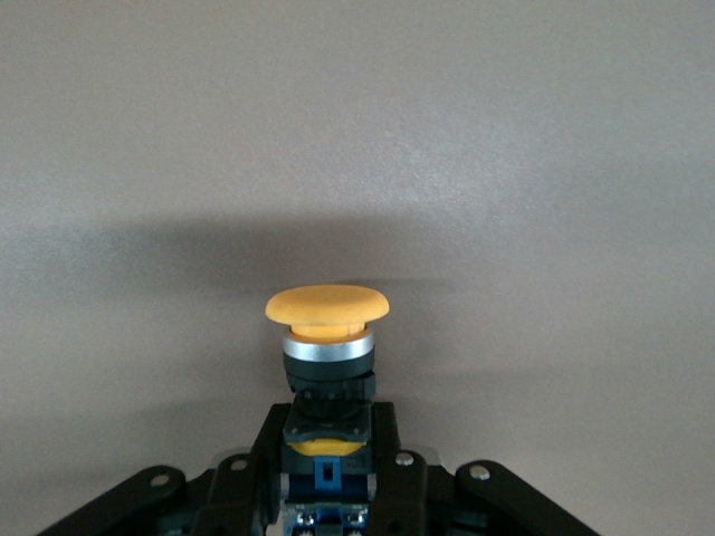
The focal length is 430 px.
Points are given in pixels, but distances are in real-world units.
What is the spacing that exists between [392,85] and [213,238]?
0.085 metres

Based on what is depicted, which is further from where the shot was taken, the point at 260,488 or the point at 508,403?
the point at 508,403

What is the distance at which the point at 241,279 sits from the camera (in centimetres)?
16.0

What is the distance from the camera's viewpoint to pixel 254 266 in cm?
16.0

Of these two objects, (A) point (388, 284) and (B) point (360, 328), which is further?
(A) point (388, 284)

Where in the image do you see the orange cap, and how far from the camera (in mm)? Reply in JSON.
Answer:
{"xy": [327, 304], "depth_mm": 134}

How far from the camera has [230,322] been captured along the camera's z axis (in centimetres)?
16.2

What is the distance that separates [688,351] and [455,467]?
10.1 centimetres

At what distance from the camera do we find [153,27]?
0.150 m

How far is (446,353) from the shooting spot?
0.164 meters

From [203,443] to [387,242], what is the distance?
0.345 feet

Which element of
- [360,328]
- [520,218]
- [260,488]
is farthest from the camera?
[520,218]

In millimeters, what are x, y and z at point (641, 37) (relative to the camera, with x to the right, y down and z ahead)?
(101, -83, 153)

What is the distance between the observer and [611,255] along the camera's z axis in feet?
0.530

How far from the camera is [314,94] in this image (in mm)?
153

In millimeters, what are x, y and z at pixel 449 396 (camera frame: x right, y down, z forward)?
(34, 49, 166)

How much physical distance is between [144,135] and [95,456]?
0.407ft

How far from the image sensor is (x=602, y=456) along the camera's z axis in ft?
0.558
